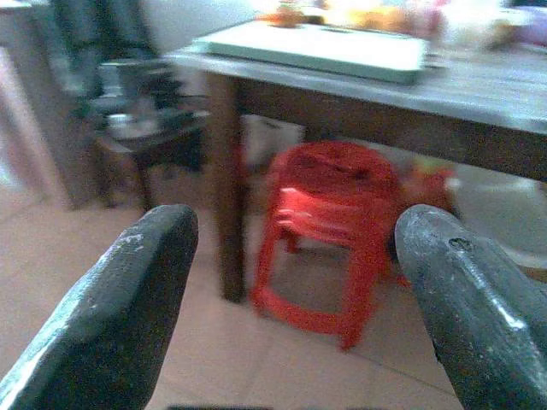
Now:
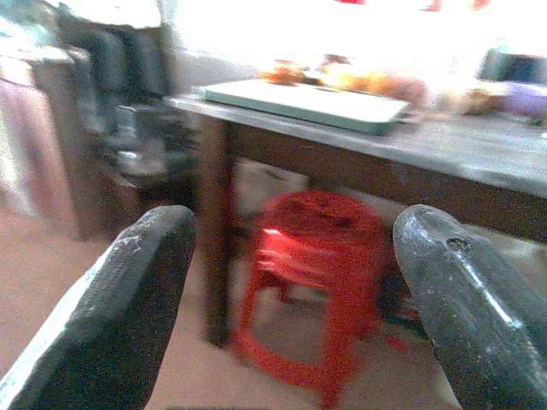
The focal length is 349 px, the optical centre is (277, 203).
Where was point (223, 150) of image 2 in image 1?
[233, 109]
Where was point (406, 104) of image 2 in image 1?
[426, 43]
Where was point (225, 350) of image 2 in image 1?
[243, 304]
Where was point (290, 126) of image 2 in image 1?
[314, 81]
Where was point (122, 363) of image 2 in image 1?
on the gripper
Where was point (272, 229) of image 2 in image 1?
[287, 187]
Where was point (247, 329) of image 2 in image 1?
[266, 286]
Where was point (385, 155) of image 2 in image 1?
[421, 107]
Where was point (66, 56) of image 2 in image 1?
[25, 4]
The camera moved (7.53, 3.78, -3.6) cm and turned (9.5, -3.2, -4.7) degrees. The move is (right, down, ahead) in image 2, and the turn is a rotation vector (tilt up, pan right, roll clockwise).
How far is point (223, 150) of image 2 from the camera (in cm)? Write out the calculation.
In image 1: (233, 109)
Lens distortion: small
Without the rotation = (233, 109) rotated by (-9.5, 3.2, 4.7) degrees = (259, 167)
Shift in x = 259 - 223 = 36 px
Pixels from centre = 259 - 277 = -18 px
Depth = (focal length * move right - pixels from centre * move ahead) / shift = (349 * 7.53 - (-18) * (-3.6)) / 36 = (2627.97 - 64.8) / 36 = 2563.17 / 36 = 71.2 cm
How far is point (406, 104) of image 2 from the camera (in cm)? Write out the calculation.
In image 1: (426, 43)
Lens distortion: small
Without the rotation = (426, 43) rotated by (-9.5, 3.2, 4.7) degrees = (450, 118)
Shift in x = 450 - 406 = 44 px
Pixels from centre = 450 - 277 = 173 px
Depth = (focal length * move right - pixels from centre * move ahead) / shift = (349 * 7.53 - 173 * (-3.6)) / 44 = (2627.97 - (-622.8)) / 44 = 3250.77 / 44 = 73.9 cm
